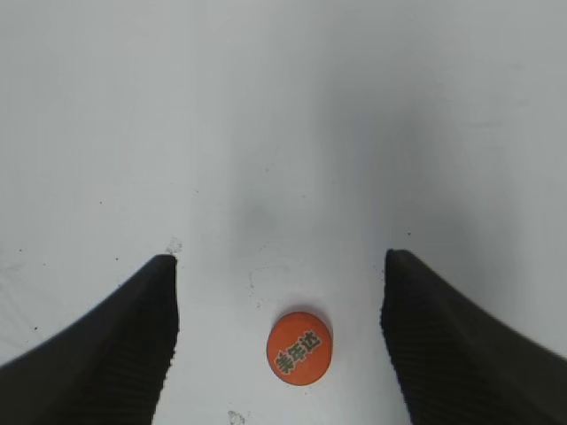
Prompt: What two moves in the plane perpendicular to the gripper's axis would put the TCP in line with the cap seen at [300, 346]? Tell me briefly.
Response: You'd move 0.8 cm to the right and 5.3 cm down.

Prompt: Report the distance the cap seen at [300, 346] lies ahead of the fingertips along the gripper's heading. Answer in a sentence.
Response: The axial distance from the jaws to the cap seen at [300, 346] is 3.3 cm.

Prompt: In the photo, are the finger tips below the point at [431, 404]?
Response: No.

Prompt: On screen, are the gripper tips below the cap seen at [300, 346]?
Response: No.

